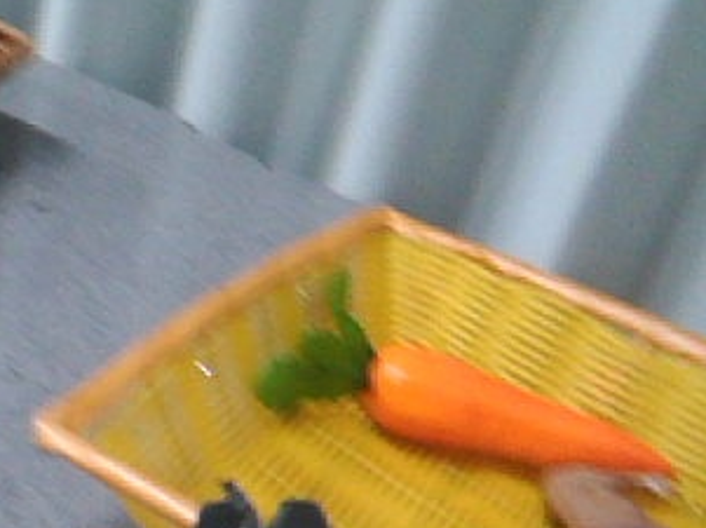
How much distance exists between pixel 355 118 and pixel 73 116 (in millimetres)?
190

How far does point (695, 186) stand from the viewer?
0.735 meters

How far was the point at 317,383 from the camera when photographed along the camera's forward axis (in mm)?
505

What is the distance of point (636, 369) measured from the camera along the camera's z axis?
1.811 feet

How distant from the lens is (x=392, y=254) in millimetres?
594

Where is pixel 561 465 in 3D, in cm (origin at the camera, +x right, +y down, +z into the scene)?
(9.0, 8.8, 50.8)

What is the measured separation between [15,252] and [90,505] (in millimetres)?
195

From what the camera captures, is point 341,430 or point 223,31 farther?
point 223,31

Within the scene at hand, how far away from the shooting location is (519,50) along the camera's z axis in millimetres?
748

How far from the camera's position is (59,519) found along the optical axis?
0.429 meters

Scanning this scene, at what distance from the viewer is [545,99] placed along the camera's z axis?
742 mm

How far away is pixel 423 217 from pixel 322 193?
79mm

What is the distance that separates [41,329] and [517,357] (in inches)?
9.10

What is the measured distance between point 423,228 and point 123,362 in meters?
0.220

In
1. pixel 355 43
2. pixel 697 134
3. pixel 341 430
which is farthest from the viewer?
pixel 355 43

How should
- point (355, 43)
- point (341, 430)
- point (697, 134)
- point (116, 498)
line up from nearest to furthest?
point (116, 498)
point (341, 430)
point (697, 134)
point (355, 43)

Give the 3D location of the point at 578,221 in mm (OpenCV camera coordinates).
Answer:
(140, -26, 730)

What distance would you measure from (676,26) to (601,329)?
21.4 cm

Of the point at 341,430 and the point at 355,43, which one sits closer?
the point at 341,430

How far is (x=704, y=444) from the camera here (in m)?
0.539

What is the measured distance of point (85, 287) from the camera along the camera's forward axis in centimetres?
57.9

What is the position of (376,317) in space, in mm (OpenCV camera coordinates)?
(12, 27, 576)

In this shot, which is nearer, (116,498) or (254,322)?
(116,498)
